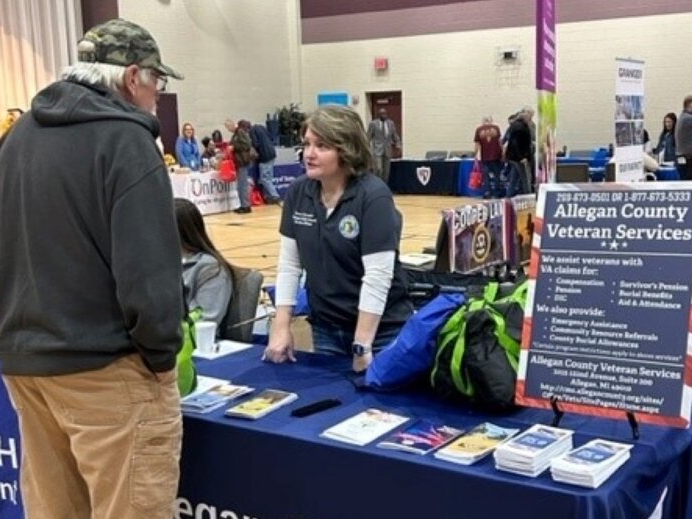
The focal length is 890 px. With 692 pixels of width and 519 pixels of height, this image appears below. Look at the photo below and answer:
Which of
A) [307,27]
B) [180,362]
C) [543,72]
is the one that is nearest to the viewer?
[180,362]

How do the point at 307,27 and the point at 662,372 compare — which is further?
the point at 307,27

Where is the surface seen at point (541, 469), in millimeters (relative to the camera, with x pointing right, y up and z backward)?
(361, -388, -1634)

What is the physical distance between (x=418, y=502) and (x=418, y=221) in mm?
8976

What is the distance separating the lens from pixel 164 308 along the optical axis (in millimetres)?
1583

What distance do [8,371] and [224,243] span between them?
742 cm

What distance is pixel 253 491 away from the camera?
6.46ft

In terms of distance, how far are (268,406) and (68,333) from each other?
0.60 meters

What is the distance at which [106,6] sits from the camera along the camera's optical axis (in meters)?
13.1

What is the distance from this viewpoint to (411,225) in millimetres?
10214

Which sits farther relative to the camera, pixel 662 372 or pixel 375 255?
pixel 375 255

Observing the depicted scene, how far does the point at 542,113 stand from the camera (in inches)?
142

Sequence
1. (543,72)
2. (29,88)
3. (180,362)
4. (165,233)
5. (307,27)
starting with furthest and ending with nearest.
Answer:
(307,27) → (29,88) → (543,72) → (180,362) → (165,233)

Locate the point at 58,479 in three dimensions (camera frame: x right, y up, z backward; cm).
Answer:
(-58, -44, -179)

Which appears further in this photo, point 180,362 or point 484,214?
point 484,214

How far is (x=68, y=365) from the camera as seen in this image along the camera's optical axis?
1619 millimetres

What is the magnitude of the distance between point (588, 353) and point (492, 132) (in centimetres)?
1110

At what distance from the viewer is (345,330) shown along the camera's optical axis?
97.7 inches

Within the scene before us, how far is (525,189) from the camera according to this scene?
487 inches

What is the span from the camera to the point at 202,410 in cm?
207

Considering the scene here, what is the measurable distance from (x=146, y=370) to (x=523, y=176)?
11.2 meters

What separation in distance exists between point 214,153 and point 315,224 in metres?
11.2

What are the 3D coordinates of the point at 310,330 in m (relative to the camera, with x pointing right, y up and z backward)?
(-0.11, -0.22, -2.69)
